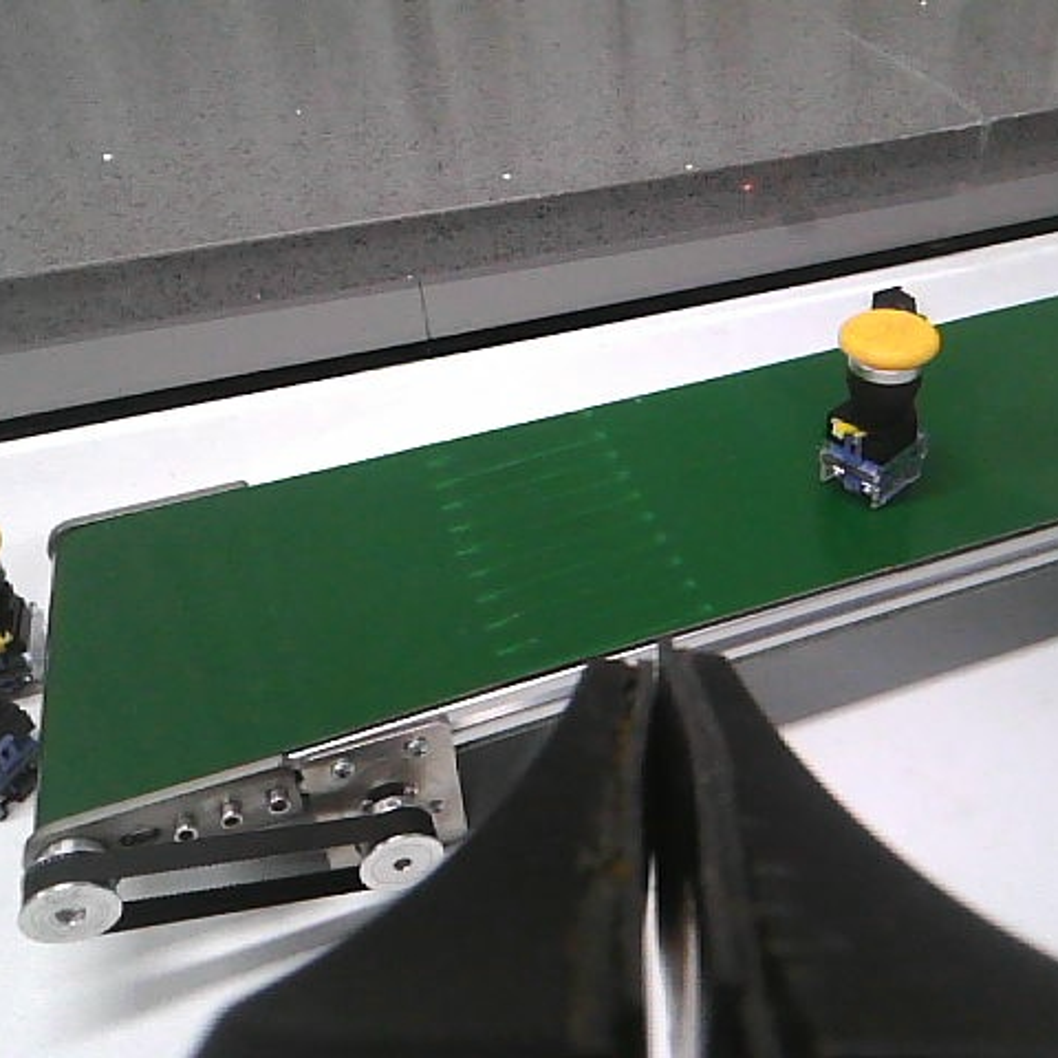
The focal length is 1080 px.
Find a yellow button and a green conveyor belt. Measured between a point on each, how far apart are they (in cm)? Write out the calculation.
Yellow button: pixel (891, 340), depth ≈ 43.3 cm
Green conveyor belt: pixel (243, 627), depth ≈ 40.2 cm
Offset in the image plane ≈ 26.9 cm
Depth offset = 43.3 − 40.2 = 3.1 cm
Total distance = √(offset in the image plane² + depth offset²) = √(26.9² + 3.1²) = 27.1 cm
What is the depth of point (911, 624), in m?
0.437
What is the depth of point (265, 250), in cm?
60.1
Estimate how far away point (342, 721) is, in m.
0.366
